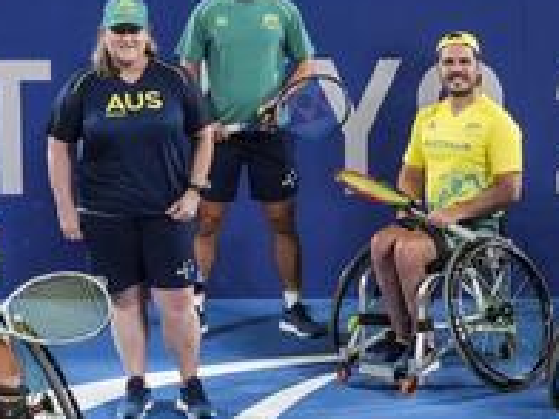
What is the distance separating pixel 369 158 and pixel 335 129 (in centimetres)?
57

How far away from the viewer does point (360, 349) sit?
9.39m

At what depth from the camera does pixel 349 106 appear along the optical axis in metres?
11.3

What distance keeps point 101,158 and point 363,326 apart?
1633 millimetres

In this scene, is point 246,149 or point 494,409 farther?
point 246,149

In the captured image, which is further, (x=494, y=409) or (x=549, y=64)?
(x=549, y=64)

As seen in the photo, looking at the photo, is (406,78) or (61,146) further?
(406,78)

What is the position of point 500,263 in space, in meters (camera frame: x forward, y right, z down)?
(9.03, 0.96, 0.23)

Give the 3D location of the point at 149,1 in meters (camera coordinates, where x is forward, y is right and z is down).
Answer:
(11.43, -0.70, -1.12)

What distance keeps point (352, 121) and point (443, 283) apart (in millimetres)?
2635

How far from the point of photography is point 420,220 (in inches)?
357

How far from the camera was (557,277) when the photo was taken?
37.4 ft

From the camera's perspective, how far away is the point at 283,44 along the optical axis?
1041cm

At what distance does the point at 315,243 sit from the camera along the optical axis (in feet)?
37.7

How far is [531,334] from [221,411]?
4.77ft

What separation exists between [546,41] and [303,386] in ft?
9.52

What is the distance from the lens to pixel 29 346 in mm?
6844

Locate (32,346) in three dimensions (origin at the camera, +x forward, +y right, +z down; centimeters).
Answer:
(678, -79, 44)

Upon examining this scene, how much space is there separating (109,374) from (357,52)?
2.60 m

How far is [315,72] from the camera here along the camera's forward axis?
10.6m

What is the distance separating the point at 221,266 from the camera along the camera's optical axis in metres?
11.6
